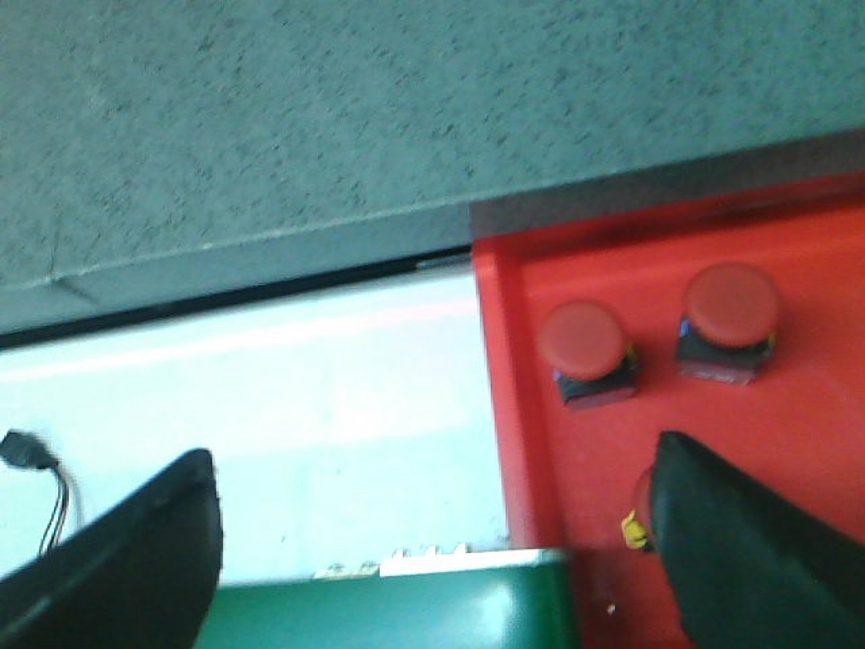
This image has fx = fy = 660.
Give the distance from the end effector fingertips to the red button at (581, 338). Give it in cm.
The straight-line distance between the gripper tips and the red button at (581, 338) is 18.6 centimeters.
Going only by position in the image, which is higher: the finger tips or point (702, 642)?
In the image, the finger tips appear higher than point (702, 642).
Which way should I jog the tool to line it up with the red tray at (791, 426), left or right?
To center on the red tray at (791, 426), the arm must translate right.
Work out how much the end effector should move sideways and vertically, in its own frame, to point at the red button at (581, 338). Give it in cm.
The in-plane displacement from the gripper axis to the red button at (581, 338) amounts to 6.3 centimeters to the right and 4.3 centimeters down.
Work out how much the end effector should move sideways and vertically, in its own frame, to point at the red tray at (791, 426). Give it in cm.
The in-plane displacement from the gripper axis to the red tray at (791, 426) amounts to 17.0 centimeters to the right and 9.6 centimeters down.
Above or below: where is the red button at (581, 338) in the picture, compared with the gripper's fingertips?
In the picture, the red button at (581, 338) is above the gripper's fingertips.
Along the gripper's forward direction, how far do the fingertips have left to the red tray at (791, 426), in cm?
For the fingertips to be even with the red tray at (791, 426), the arm must advance 18.7 centimeters.
